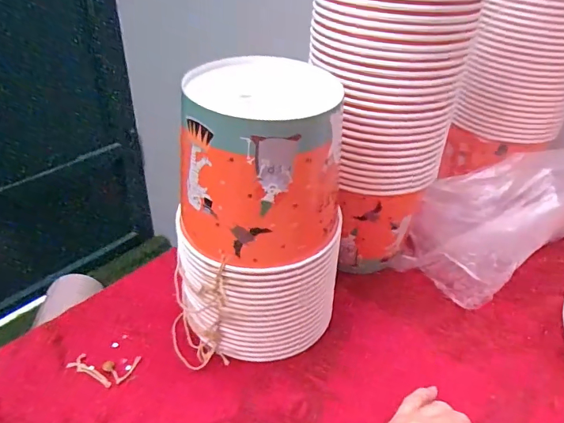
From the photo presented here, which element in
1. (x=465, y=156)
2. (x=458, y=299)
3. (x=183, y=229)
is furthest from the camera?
(x=465, y=156)

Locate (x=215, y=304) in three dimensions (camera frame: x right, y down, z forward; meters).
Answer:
(-0.062, 0.087, 0.412)

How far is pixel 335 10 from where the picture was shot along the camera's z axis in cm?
45.7

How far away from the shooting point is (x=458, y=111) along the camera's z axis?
62.4 cm

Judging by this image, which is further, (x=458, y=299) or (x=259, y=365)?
(x=458, y=299)

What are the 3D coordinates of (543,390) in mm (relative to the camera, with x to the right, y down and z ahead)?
(262, 179, 428)

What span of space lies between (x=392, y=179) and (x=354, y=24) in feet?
0.557

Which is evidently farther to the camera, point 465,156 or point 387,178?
point 465,156

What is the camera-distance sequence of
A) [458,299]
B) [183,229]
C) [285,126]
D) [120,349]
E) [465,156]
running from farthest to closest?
[465,156] → [458,299] → [120,349] → [183,229] → [285,126]

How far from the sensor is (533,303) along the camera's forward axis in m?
0.533

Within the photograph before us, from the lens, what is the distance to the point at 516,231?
1.616 feet

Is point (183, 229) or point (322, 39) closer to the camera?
point (183, 229)

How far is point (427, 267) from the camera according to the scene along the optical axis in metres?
0.552

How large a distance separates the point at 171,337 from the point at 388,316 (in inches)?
9.68

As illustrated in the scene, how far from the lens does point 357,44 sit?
0.472 metres

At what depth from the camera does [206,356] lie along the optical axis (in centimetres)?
44.6

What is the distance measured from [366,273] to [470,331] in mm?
137

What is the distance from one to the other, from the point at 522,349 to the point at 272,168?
35.0cm

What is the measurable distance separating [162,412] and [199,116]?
27.2 centimetres

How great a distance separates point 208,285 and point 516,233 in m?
0.345

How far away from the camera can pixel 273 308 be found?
16.93 inches

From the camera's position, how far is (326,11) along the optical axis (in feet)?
1.504

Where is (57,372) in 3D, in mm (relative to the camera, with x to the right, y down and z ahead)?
(-219, 157, 429)
